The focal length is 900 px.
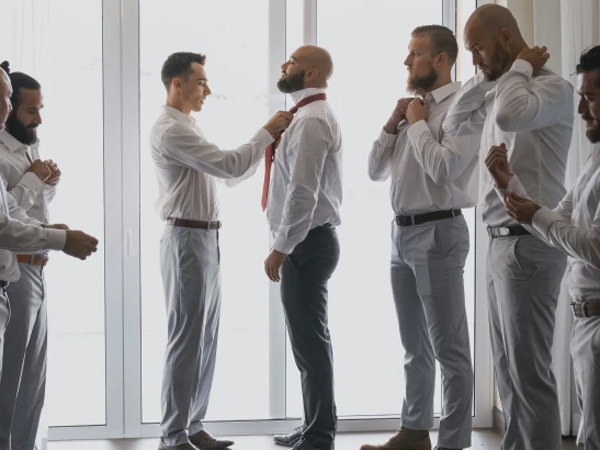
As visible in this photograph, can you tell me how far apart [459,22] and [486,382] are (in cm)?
189

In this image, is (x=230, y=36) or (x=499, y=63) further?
(x=230, y=36)

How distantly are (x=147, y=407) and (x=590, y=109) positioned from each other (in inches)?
110

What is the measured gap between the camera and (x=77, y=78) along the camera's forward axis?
14.5 ft

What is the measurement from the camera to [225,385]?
4661mm

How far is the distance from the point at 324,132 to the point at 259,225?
36.5 inches

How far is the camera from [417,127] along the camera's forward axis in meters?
3.58

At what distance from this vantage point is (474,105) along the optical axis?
3346 millimetres

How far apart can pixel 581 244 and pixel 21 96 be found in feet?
7.34

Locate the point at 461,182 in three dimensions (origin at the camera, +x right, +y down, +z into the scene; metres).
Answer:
(0.67, -0.18, 3.77)

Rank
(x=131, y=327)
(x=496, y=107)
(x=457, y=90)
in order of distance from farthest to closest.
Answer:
(x=131, y=327) > (x=457, y=90) > (x=496, y=107)

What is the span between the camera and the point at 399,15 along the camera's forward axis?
4.71 meters

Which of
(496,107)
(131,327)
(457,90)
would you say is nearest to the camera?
(496,107)

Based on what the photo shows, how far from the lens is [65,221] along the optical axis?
4.36m

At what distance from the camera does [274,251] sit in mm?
3845

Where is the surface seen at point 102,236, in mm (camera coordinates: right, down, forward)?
(-990, 58, 4450)

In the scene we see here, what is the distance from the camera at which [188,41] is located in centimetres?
453

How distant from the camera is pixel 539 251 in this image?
3105mm

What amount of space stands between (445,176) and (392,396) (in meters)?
1.64

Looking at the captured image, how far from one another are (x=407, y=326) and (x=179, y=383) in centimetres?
105

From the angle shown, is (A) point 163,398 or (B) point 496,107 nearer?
(B) point 496,107

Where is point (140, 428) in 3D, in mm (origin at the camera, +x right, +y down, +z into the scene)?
(-801, 1025, 4481)

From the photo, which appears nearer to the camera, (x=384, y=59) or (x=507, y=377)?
(x=507, y=377)
